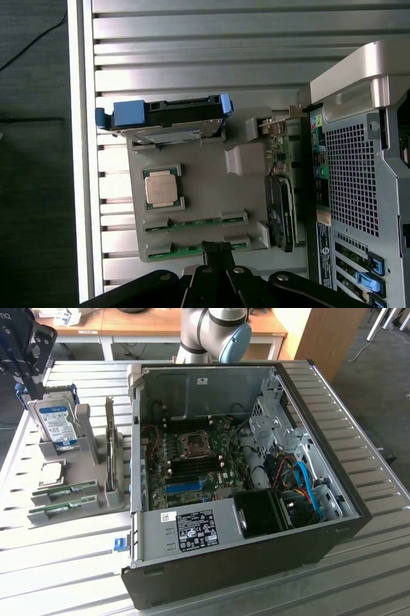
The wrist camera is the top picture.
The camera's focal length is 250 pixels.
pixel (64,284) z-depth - 117.9 centimetres
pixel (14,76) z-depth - 122.4 centimetres
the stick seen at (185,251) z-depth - 34.9 centimetres
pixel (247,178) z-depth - 36.9 centimetres
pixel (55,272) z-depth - 118.1 centimetres
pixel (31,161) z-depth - 120.3 centimetres
